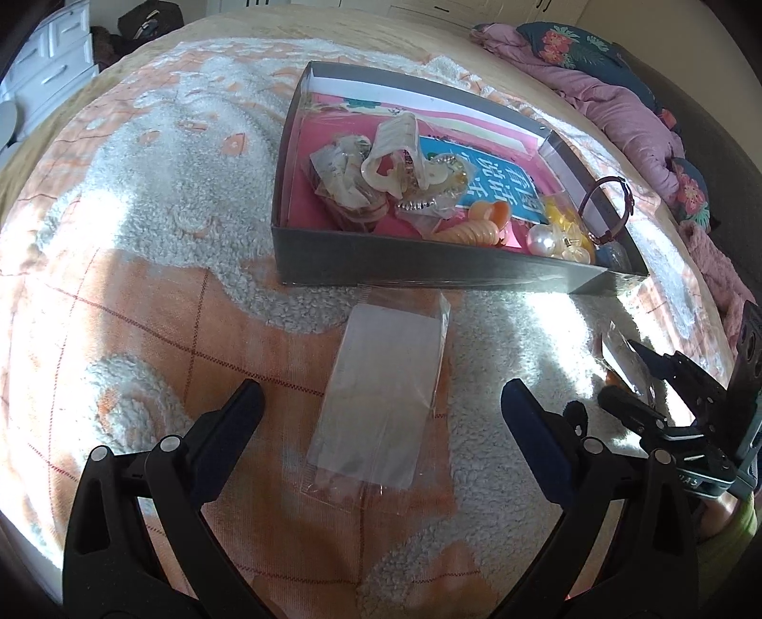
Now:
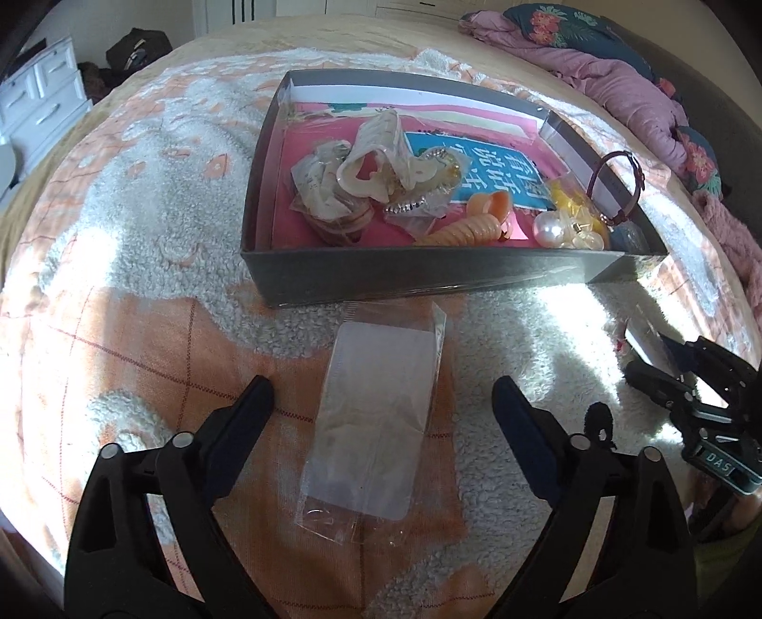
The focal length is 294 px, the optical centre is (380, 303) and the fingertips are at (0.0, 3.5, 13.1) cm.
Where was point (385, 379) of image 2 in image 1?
[395, 359]
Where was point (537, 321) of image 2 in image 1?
[525, 321]
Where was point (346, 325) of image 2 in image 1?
[360, 307]
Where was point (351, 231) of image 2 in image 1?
[368, 221]
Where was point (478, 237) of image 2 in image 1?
[479, 240]
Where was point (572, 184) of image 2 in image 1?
[565, 202]
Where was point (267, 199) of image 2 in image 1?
[288, 181]
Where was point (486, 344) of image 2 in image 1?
[479, 336]
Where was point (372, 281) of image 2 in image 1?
[385, 269]
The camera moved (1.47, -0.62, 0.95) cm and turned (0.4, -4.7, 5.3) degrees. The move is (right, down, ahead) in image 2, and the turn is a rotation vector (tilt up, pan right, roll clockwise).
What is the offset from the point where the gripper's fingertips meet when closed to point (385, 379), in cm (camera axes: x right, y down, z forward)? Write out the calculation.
Same point in image 1: (395, 359)
Lens distortion: small
With the camera's turn undone = (395, 359) rotated by (-0.4, 4.7, -5.3) degrees = (425, 359)
Shift in x = 425 - 385 = 40 px
Pixels from centre = 425 - 380 = 45 px
Depth = (focal length * move right - pixels from centre * move ahead) / shift = (294 * 1.47 - 45 * 0.95) / 40 = (432.18 - 42.75) / 40 = 389.43 / 40 = 9.7 cm
Right of the camera = (x - centre x) * depth / focal length = (385 - 380) * 9.7 / 294 = 0.2 cm
Down from the camera = (y - centre y) * depth / focal length = (379 - 303) * 9.7 / 294 = 2.5 cm
Offset = (right, down, depth) - fingertips = (0.2, 2.5, 9.7) - (0.0, 3.5, 13.1) = (0.2, -1.0, -3.4) cm
Would the fingertips close on that exact spot? maybe
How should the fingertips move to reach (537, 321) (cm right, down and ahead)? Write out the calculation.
Same point in image 1: (525, 321)
Lens distortion: too large to triangulate
Depth ~ 14.2 cm
Right of the camera ~ 8.5 cm
Down from the camera ~ 1.0 cm
Offset = (right, down, depth) - fingertips = (8.5, 1.0, 14.2) - (0.0, 3.5, 13.1) = (8.5, -2.5, 1.1) cm
Would the fingertips close on that exact spot? no
